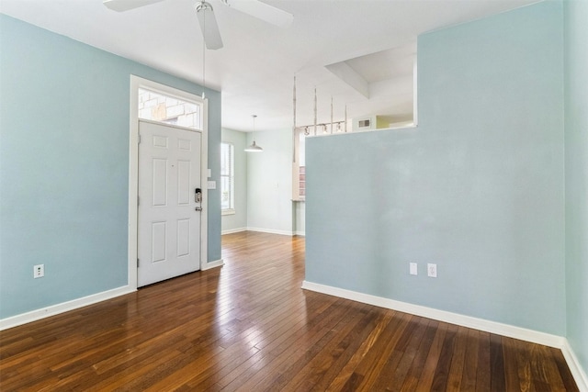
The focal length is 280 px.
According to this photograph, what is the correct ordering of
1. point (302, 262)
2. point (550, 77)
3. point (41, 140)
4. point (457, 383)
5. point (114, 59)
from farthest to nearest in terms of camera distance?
point (302, 262)
point (114, 59)
point (41, 140)
point (550, 77)
point (457, 383)

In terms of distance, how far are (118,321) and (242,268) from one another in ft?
6.06

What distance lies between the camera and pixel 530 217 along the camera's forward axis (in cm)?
226

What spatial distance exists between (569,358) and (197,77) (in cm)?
454

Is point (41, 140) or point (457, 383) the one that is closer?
point (457, 383)

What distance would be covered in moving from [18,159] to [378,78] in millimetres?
4476

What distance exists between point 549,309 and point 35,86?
15.5 feet

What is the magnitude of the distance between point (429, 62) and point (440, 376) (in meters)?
2.58

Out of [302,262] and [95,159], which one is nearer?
[95,159]

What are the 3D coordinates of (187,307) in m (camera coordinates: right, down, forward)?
(-1.08, 1.13, 2.88)

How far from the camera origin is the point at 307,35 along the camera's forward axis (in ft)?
8.85

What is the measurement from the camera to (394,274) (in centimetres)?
285

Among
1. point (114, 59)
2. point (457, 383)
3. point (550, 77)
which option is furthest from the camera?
point (114, 59)

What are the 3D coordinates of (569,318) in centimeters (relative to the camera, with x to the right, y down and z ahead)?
(199, 88, 205)

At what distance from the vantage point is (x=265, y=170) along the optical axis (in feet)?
24.6

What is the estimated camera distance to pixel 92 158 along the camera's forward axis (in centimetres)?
296

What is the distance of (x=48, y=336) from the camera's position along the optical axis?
2.30 m

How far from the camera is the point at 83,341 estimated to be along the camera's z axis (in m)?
2.23

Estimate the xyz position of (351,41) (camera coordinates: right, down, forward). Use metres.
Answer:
(0.58, -1.55, 2.83)

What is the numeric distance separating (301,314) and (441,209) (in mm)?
1637

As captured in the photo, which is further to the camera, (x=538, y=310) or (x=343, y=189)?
(x=343, y=189)

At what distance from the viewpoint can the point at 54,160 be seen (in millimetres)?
2699

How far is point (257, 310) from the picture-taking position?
2783mm
